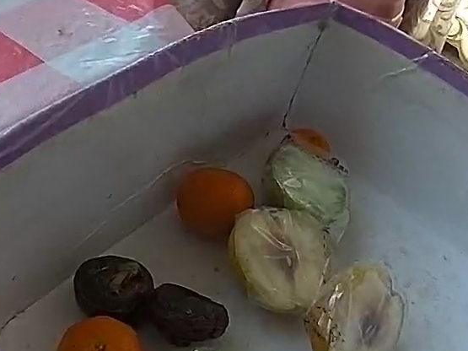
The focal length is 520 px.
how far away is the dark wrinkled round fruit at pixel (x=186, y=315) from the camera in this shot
0.25 metres
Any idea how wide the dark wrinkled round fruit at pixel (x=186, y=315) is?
0.04 metres
